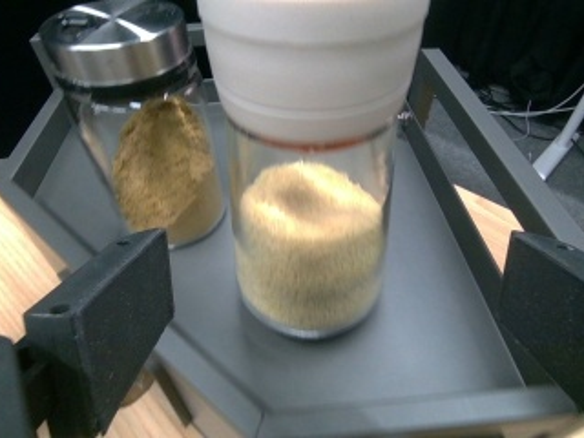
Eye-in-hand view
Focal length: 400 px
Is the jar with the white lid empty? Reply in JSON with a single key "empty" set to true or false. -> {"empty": false}
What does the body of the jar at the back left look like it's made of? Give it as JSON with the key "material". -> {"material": "glass"}
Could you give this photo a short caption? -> Two spice jars on a grey tray
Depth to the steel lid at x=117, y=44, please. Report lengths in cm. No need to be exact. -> 16
